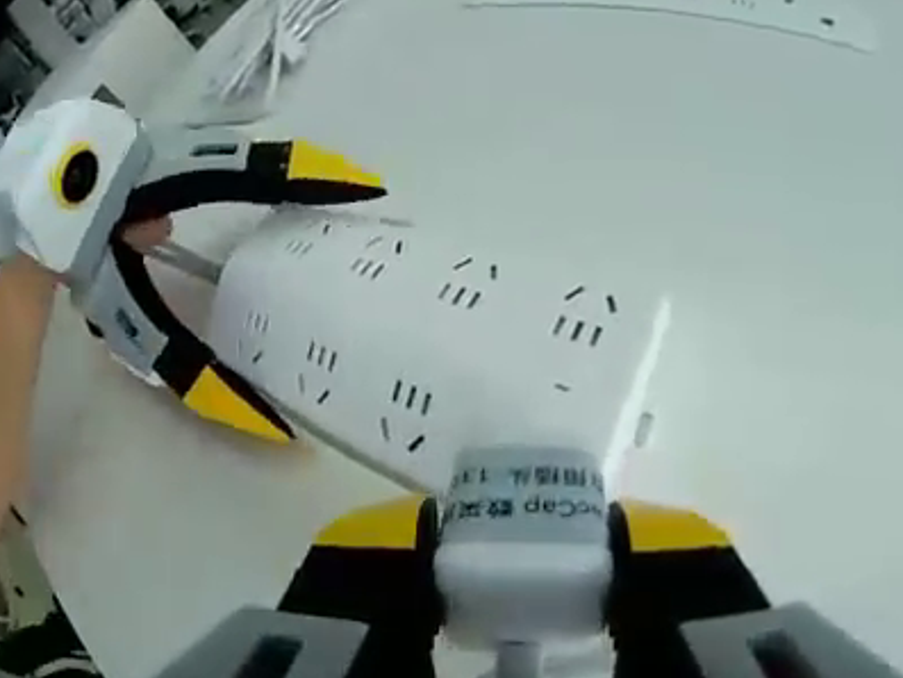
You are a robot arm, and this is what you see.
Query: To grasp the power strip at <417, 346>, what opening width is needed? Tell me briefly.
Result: Best guess: 9.3 cm.
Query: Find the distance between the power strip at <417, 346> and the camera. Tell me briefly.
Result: The depth is 17.2 cm.
